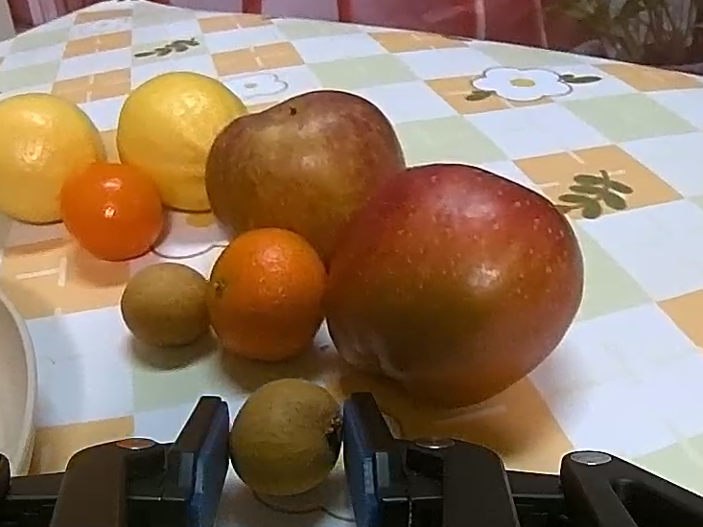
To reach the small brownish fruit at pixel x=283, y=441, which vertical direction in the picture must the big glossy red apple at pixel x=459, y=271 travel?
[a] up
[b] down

b

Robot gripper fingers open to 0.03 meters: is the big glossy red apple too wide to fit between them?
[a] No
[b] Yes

b

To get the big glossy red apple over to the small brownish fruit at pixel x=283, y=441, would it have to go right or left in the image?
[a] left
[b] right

a

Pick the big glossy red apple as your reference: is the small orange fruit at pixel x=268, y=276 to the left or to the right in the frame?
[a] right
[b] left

b

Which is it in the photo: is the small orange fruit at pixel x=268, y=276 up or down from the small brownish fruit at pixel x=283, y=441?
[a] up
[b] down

a

